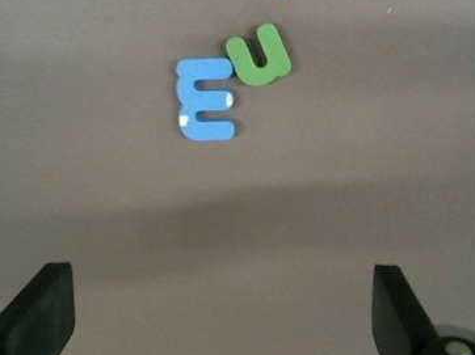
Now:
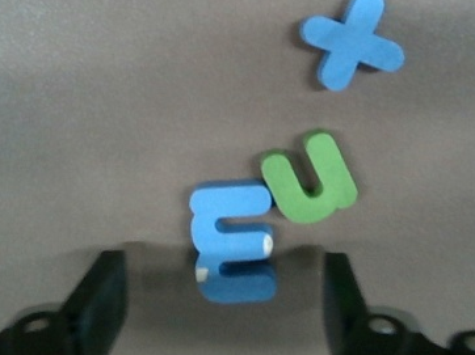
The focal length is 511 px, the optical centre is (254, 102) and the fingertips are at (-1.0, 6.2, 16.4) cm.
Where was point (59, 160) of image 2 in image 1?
[85, 39]
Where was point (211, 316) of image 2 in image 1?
[189, 151]
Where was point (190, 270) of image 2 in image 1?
[176, 116]
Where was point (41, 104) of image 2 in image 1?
out of view
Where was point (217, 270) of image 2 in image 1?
[194, 117]
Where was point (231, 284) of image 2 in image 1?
[203, 127]
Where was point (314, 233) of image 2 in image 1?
[261, 92]
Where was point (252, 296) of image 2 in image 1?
[218, 136]
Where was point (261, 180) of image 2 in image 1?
[226, 55]
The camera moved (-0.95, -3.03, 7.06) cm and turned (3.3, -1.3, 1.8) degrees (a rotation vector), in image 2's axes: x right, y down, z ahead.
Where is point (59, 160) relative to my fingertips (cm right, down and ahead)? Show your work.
Match in image 1: (85, 39)
Lens distortion: small
With the camera's turn undone = (85, 39) rotated by (-3.3, 1.3, -1.8) degrees = (97, 74)
Shift in y = 74 - 160 = -86 px
Pixels from centre = 74 - 102 = -28 px
Depth = (focal length * move down - pixels from centre * move ahead) / shift = (511 * (-3.03) - (-28) * 7.06) / (-86) = (-1548.33 - (-197.68)) / (-86) = -1350.65 / (-86) = 15.7 cm
Right of the camera = (x - centre x) * depth / focal length = (59 - 254) * 15.7 / 511 = -6.0 cm
Down from the camera = (y - centre y) * depth / focal length = (160 - 102) * 15.7 / 511 = 1.8 cm
From the fingertips = (right, down, depth) - fingertips = (-6.0, 1.8, 15.7) - (-1.0, 6.2, 16.4) = (-5.0, -4.4, -0.7) cm
Between the fingers? no
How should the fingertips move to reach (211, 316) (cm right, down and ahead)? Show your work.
Match in image 1: (189, 151)
Lens distortion: small
With the camera's turn undone = (189, 151) rotated by (-3.3, 1.3, -1.8) degrees = (202, 183)
Shift in y = 183 - 316 = -133 px
Pixels from centre = 183 - 102 = 81 px
Depth = (focal length * move down - pixels from centre * move ahead) / shift = (511 * (-3.03) - 81 * 7.06) / (-133) = (-1548.33 - 571.86) / (-133) = -2120.19 / (-133) = 15.9 cm
Right of the camera = (x - centre x) * depth / focal length = (211 - 254) * 15.9 / 511 = -1.3 cm
Down from the camera = (y - centre y) * depth / focal length = (316 - 102) * 15.9 / 511 = 6.7 cm
From the fingertips = (right, down, depth) - fingertips = (-1.3, 6.7, 15.9) - (-1.0, 6.2, 16.4) = (-0.3, 0.5, -0.5) cm
Between the fingers? yes
